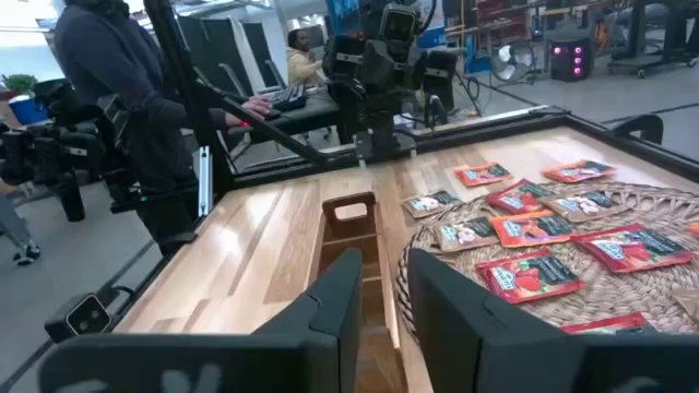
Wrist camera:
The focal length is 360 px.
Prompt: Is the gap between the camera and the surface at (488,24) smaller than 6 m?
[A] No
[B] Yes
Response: B

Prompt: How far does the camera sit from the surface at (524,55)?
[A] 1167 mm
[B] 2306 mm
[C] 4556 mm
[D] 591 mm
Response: C

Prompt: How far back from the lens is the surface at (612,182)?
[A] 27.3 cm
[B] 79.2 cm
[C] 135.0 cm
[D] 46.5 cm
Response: D

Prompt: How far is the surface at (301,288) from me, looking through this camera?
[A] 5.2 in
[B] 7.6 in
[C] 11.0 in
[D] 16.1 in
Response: D

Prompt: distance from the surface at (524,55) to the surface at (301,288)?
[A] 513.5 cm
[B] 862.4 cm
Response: A

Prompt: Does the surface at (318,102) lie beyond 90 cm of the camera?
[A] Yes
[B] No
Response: A

